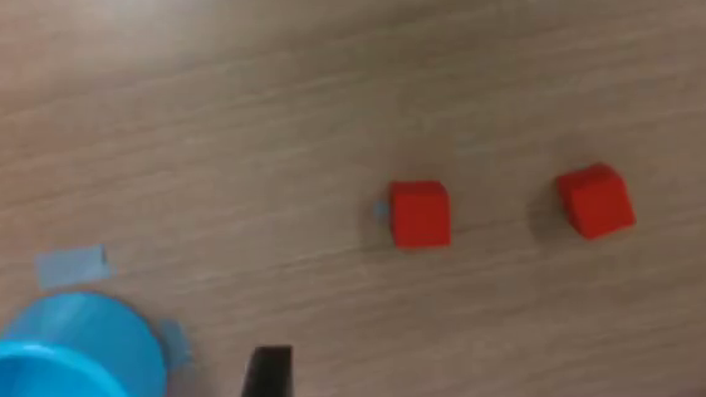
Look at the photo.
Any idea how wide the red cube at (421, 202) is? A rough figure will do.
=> 3 centimeters
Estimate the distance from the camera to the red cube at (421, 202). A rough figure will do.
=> 35 centimeters
